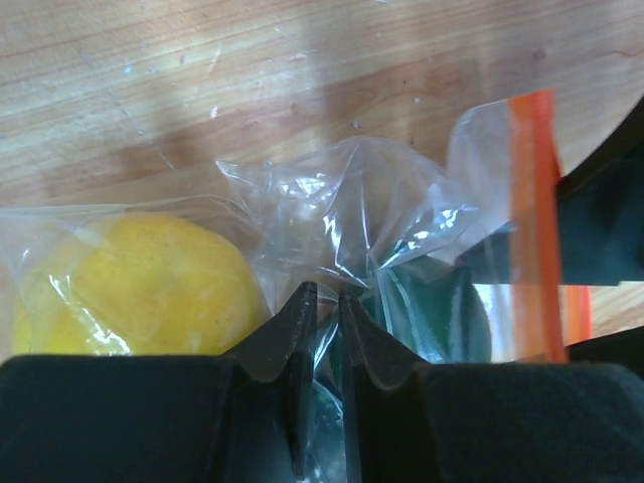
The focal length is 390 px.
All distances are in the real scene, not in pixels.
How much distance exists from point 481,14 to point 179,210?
5.79 inches

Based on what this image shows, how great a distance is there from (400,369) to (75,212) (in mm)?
128

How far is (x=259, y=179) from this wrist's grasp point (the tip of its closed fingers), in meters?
0.05

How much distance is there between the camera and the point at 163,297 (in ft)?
0.41

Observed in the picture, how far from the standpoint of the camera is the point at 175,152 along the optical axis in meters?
0.14

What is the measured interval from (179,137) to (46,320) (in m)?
0.07

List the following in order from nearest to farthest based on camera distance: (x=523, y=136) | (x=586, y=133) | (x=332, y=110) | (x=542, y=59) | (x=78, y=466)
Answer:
1. (x=78, y=466)
2. (x=523, y=136)
3. (x=332, y=110)
4. (x=542, y=59)
5. (x=586, y=133)

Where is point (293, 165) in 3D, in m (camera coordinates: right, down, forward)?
(-0.014, -0.032, 0.160)

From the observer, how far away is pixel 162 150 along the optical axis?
143 mm

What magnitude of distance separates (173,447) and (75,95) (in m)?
0.14

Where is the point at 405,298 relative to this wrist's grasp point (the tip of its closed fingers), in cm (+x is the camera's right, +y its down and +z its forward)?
(3.2, 0.3, 0.9)

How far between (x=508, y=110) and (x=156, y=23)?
0.12 m

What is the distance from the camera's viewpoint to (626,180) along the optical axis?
0.422ft

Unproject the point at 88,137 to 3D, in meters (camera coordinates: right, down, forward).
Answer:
(-0.082, -0.037, 0.133)

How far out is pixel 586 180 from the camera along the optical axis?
0.14 meters

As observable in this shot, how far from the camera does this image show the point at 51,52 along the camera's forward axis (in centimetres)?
12.2

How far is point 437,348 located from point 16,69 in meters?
0.17

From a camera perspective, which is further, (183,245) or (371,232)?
(371,232)

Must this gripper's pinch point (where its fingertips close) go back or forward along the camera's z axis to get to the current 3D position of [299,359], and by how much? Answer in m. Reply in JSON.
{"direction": "back", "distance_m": 0.064}

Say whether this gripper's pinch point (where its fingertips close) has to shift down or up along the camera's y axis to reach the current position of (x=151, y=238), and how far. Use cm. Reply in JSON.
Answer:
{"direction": "up", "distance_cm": 2.0}

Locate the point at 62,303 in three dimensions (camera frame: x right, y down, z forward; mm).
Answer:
(-82, 18, 120)

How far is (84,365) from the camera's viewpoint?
0.110 feet

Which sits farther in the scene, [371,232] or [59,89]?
[371,232]

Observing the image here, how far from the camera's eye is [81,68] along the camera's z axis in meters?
0.12

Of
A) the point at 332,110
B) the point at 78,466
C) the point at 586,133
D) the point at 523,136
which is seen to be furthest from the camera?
the point at 586,133

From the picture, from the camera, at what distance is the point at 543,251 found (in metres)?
0.12
